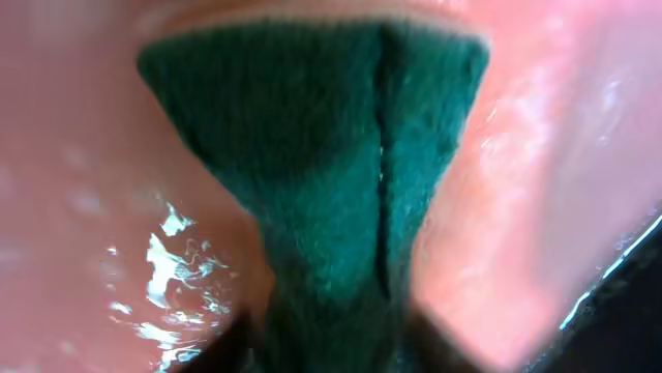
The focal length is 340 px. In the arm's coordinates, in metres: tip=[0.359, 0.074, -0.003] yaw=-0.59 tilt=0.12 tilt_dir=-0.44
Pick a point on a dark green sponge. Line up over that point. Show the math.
Dark green sponge: pixel (318, 109)
Spot straight below the gripper: (328, 306)
Gap right in the image ≈ -0.004 m
Gap up in the image ≈ 0.058 m
Image right, in the arm's axes = (cos(yaw), sin(yaw)) = (cos(-0.59), sin(-0.59)) = (0.831, -0.556)
Image up, in the arm's axes = (-sin(yaw), cos(yaw)) = (0.556, 0.831)
Move = gap right × image right + gap up × image up = -0.004 × (0.831, -0.556) + 0.058 × (0.556, 0.831) = (0.029, 0.050) m
Goal = tip + move = (0.359, 0.074) + (0.029, 0.050) = (0.388, 0.124) m
Distance to move = √(0.029² + 0.050²) = 0.058 m
Lined up already (within 0.02 m)? 0.058 ≥ 0.02, so no
